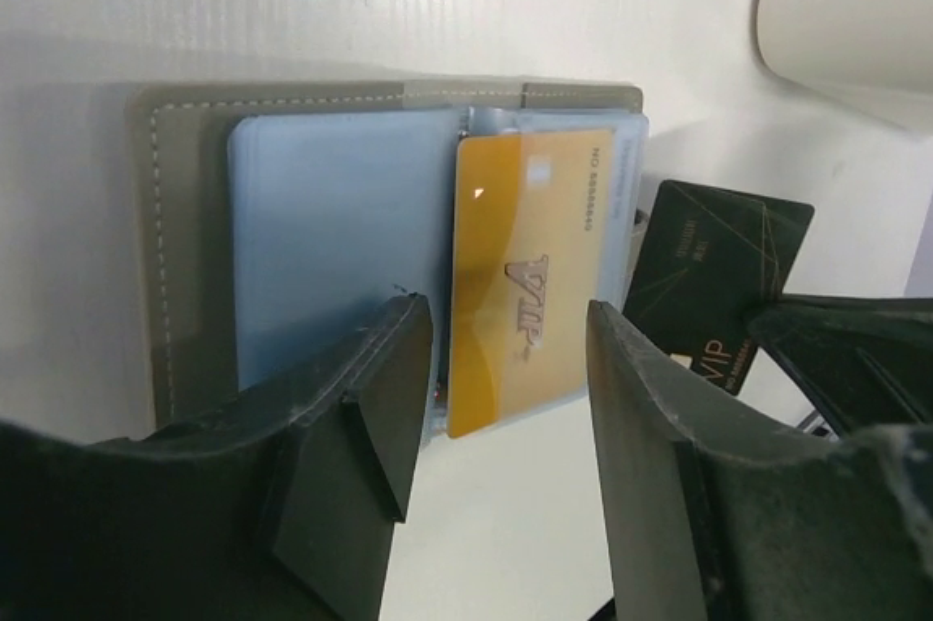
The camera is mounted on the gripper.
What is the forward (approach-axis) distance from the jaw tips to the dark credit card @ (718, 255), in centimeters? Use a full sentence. The axial distance from the jaws to the dark credit card @ (718, 255) is 5.4 centimeters.
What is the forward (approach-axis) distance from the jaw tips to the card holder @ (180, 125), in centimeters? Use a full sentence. The axial distance from the jaws to the card holder @ (180, 125) is 0.8 centimeters.
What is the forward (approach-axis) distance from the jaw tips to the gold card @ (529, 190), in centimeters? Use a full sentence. The axial distance from the jaws to the gold card @ (529, 190) is 3.3 centimeters.
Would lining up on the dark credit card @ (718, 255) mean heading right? yes
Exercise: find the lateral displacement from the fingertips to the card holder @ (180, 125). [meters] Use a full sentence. With respect to the gripper tips, the lateral displacement of the card holder @ (180, 125) is 0.059 meters left.
